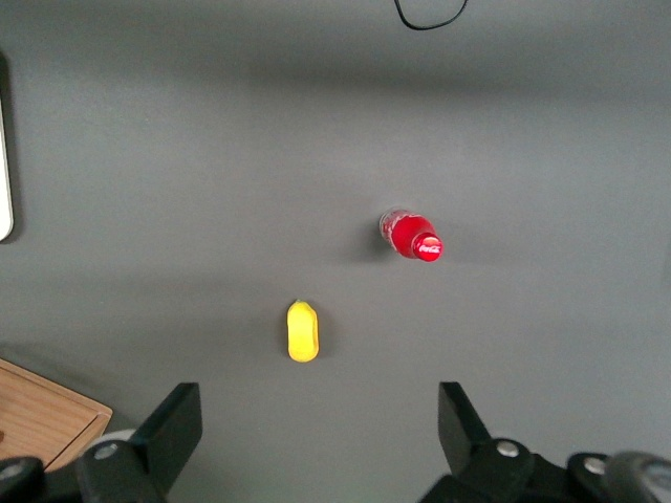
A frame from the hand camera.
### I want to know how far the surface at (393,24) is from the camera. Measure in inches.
21.6 in

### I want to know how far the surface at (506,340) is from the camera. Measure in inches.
25.3 in

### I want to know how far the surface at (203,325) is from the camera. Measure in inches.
24.1 in

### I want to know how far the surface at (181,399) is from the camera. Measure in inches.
5.0 in

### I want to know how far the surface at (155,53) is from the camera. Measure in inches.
21.3 in

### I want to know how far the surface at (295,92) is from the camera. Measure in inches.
22.0 in

